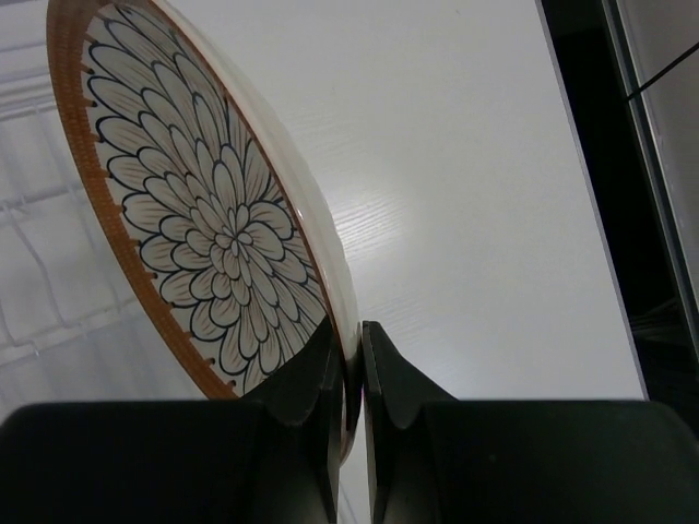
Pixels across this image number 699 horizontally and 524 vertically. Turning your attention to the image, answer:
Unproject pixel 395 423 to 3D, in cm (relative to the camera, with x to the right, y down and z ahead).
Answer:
(0.6, 2.2, 6.1)

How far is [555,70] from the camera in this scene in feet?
1.58

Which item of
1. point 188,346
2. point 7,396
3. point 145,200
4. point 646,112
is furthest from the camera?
point 646,112

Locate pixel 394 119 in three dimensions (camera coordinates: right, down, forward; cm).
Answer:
(3.6, -14.3, 41.6)

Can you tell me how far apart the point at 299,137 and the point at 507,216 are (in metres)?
0.23

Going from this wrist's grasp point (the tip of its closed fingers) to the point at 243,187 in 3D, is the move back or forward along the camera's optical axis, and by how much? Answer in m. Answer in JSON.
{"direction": "forward", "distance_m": 0.029}

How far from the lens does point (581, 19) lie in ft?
2.11

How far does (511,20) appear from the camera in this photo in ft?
1.51

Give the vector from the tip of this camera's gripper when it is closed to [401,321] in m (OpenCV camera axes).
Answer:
(0.045, 0.031, 0.267)

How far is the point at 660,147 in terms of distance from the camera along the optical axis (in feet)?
2.01

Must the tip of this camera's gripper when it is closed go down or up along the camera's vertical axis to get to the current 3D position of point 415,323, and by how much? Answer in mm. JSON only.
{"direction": "down", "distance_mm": 33}

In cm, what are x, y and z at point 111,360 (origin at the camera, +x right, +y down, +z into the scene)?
(-19.4, 7.4, 33.7)

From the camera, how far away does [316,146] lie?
391 millimetres

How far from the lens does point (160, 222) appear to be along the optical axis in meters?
0.22

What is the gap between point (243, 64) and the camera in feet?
1.22

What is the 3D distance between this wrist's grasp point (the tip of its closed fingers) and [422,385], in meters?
0.06

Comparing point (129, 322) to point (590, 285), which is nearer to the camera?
point (129, 322)

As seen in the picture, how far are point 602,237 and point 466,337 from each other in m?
0.21

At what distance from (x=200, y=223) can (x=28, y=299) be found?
0.21m

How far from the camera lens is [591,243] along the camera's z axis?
0.49 m

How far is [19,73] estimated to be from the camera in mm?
319

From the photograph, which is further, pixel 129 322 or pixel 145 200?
pixel 129 322

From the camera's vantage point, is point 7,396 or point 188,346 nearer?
point 188,346

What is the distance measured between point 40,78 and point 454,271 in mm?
387

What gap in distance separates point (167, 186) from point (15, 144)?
20.6cm

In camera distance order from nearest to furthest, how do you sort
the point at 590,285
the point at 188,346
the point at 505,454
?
the point at 505,454
the point at 188,346
the point at 590,285

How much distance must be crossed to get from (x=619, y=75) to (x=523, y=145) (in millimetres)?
292
